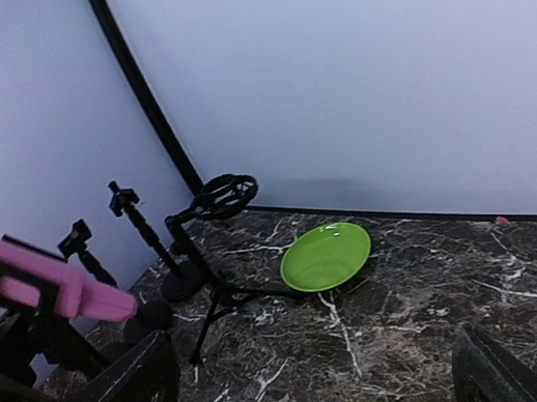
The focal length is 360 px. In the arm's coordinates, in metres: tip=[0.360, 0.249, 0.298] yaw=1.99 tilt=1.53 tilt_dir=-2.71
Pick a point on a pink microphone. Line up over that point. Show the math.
Pink microphone: at (68, 298)
Going straight down, the gripper lands: below the image
Gap right in the image ~ -0.145 m
Gap up in the image ~ 0.048 m
Image right, in the arm's axes = (cos(yaw), sin(yaw)) = (cos(1.99), sin(1.99)) = (-0.407, 0.913)
Image up, in the arm's axes = (-sin(yaw), cos(yaw)) = (-0.913, -0.407)
Move = gap right * image right + gap up * image up = -0.145 * (-0.407, 0.913) + 0.048 * (-0.913, -0.407) = (0.015, -0.152) m
Target = tip + move = (0.360, 0.249) + (0.015, -0.152) = (0.375, 0.097) m
Distance to move = sqrt(0.015**2 + (-0.152)**2) = 0.153 m
Already lined up (within 0.02 m)? 0.153 >= 0.02, so no
